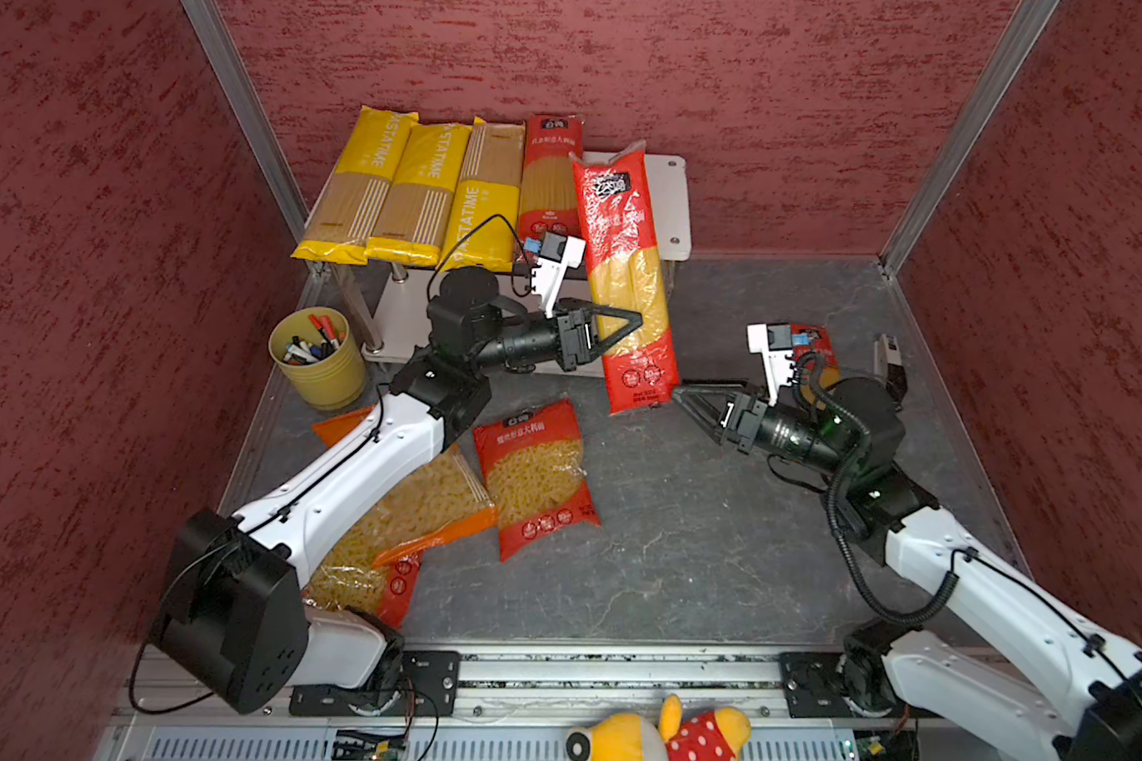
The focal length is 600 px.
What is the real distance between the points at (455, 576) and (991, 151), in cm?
106.6
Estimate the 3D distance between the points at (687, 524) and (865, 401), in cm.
39.9
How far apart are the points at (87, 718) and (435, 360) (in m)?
0.596
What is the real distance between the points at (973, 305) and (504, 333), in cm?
85.8
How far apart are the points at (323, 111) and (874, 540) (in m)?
0.998
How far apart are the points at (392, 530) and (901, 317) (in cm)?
101.0
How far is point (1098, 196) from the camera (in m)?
0.784
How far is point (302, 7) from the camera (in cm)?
88.4
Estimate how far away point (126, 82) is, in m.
0.748
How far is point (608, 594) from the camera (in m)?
0.823
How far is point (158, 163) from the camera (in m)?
0.806
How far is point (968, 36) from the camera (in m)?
0.913
